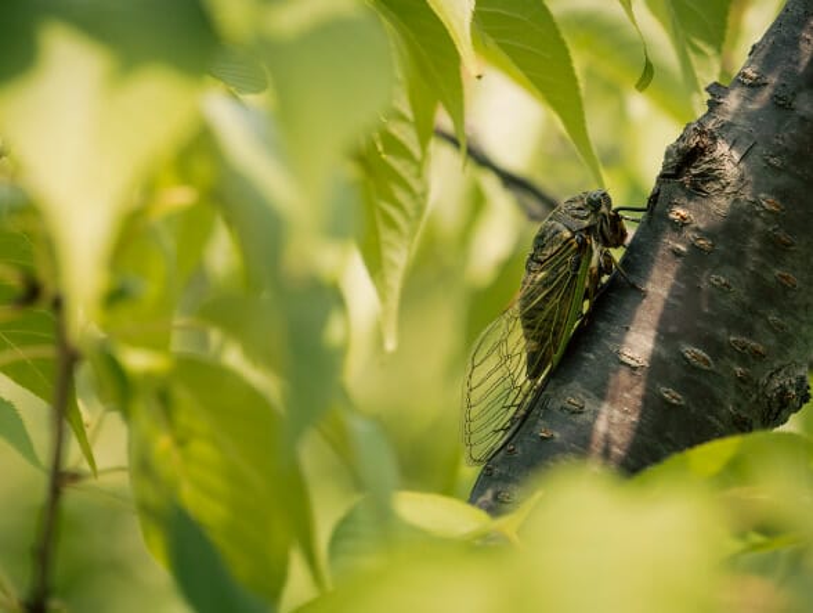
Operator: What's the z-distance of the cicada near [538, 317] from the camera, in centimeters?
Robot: Close to 26.9 cm.
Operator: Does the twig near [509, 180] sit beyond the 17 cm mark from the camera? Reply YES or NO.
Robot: YES
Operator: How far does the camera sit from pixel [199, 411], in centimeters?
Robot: It's roughly 19.0 cm from the lens.
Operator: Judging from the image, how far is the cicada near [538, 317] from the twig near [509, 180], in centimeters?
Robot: They're about 13.0 cm apart.
